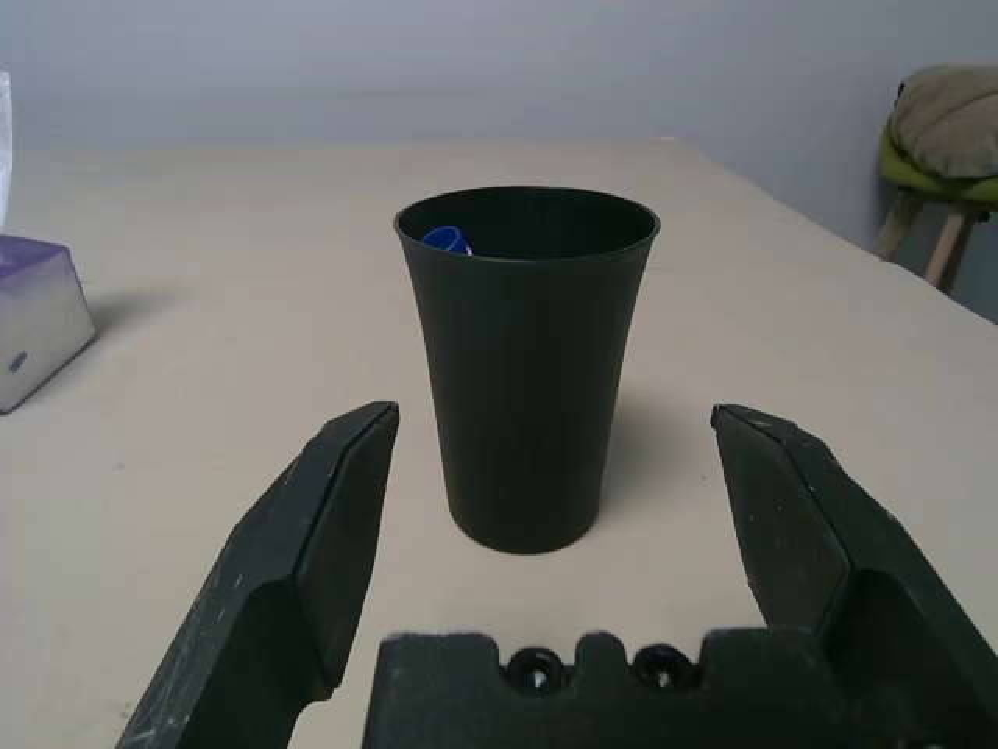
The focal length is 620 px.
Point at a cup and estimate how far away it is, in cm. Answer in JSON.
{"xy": [529, 367], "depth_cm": 18.7}
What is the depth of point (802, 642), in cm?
6.2
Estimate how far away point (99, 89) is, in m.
1.195
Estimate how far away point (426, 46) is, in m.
1.183
